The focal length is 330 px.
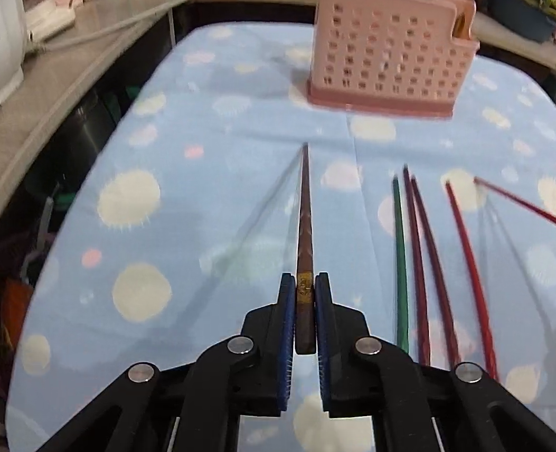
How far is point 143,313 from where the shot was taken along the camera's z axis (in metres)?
0.212

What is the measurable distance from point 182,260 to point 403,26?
0.290m

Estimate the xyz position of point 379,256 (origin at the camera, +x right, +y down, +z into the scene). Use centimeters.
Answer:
(7.8, 2.5, 24.1)

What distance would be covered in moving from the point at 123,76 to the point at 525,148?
0.753 meters

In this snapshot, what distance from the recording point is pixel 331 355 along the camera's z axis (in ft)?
0.251

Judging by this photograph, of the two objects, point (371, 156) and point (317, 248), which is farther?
point (371, 156)

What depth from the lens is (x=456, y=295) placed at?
22.1cm

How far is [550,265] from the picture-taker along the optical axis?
229 millimetres

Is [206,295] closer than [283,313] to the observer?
No

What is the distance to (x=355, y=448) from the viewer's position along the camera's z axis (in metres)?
0.165

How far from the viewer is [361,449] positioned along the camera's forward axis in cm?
16.4

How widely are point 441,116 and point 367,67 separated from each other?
0.393ft

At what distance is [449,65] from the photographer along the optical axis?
288 millimetres

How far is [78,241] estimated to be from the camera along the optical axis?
24.2 centimetres

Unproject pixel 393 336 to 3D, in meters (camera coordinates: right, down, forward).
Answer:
(0.078, 0.078, 0.206)

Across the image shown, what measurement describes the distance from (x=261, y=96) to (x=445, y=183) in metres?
0.224

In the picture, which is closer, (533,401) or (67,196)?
(533,401)

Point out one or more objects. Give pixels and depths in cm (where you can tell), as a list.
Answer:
- pink holder [388, 62]: 29.0 cm
- counter [55, 65]: 29.9 cm
- brown chopstick [303, 218]
